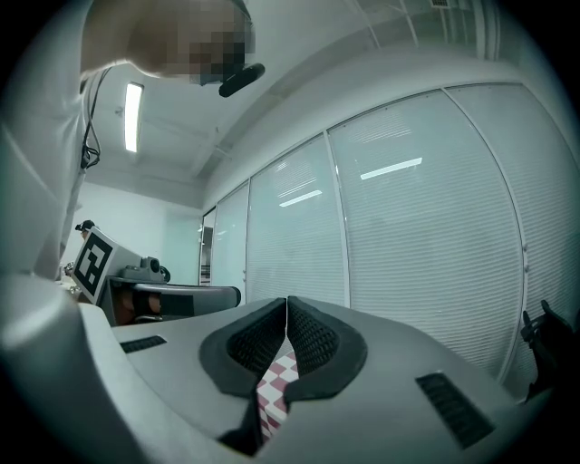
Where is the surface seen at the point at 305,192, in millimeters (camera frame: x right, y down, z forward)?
(148, -299, 1099)

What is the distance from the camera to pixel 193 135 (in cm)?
189.9

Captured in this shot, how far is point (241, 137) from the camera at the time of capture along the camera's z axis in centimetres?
229.0

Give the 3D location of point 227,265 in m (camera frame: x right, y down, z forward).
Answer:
(-0.803, 0.498, 1.719)

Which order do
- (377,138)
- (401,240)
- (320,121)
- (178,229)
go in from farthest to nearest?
1. (178,229)
2. (320,121)
3. (377,138)
4. (401,240)

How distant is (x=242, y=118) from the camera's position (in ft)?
6.545

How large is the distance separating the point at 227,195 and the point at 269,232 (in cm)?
130.3

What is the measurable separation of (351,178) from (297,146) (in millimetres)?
701

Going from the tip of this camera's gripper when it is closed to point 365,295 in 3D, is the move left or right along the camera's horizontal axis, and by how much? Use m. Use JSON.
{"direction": "right", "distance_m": 0.458}

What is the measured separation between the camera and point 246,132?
217.4cm

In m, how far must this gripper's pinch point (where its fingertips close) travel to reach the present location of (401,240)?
0.803

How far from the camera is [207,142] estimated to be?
2.108 meters

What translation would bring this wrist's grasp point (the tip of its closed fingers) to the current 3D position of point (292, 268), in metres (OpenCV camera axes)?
(0.042, 0.261, 0.947)

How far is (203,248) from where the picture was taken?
2.849 meters

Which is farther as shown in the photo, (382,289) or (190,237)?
(190,237)

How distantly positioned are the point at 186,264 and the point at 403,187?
11.811 feet

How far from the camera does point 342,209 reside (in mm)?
875

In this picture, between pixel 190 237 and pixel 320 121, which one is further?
pixel 190 237

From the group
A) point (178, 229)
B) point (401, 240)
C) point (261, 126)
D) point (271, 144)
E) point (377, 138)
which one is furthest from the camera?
point (178, 229)

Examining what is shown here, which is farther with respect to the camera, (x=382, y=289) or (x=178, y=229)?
(x=178, y=229)

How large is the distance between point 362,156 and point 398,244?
0.633m

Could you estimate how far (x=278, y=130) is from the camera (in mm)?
1520

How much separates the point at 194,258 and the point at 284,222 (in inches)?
104.62

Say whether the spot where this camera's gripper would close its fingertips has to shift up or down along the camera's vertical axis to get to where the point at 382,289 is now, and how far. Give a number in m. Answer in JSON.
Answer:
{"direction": "down", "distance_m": 0.283}

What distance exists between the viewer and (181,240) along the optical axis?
2562 millimetres

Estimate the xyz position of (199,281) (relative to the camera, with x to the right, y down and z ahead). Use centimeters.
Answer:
(-195.6, 117.0, 263.5)

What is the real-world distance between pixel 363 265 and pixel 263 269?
2.888ft
